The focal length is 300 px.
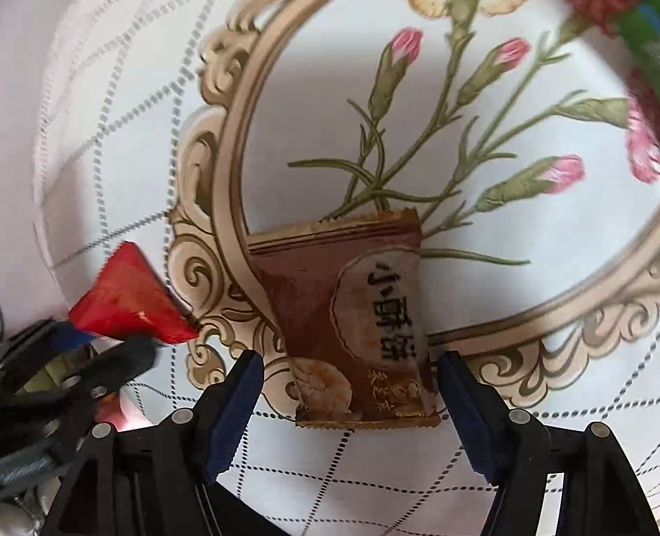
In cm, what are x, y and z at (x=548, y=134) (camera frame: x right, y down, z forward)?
(6.8, -4.3, 7.1)

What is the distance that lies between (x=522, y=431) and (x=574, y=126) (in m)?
0.090

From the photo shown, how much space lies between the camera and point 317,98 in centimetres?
10.4

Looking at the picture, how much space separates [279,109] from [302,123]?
13 mm

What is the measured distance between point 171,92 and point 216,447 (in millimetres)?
170

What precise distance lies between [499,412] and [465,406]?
0.48 inches

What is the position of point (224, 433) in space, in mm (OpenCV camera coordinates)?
(-31, 47, 75)

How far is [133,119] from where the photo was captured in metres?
0.145

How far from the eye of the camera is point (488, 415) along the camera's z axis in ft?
0.229

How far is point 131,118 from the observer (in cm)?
14.5

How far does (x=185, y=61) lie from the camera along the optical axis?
12.5 centimetres

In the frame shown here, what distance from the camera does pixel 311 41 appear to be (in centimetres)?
9.7

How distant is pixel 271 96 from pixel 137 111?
0.344ft

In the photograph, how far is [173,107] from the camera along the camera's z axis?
135mm

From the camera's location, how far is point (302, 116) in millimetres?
109

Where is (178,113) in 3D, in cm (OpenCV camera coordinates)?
(-8.3, -8.4, 13.5)

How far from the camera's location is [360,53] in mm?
92

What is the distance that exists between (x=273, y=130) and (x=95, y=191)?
0.528 feet
